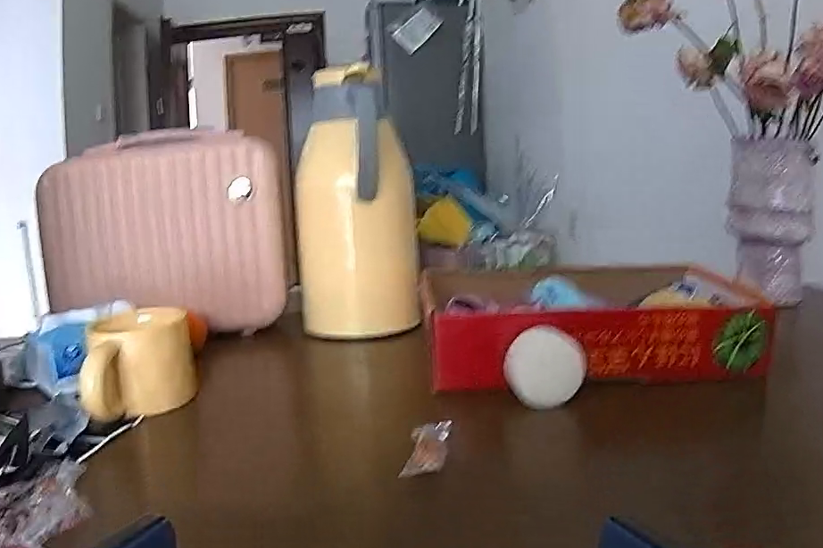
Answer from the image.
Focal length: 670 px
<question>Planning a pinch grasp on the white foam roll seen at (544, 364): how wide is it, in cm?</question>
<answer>6.6 centimetres</answer>
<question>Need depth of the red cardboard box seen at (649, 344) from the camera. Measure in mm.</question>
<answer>557 millimetres</answer>
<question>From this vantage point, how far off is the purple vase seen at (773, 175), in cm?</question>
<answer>79.3 centimetres</answer>
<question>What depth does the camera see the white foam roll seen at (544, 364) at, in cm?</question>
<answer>52.0 centimetres</answer>
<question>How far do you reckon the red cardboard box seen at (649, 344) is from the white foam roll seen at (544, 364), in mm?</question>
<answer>113 millimetres</answer>
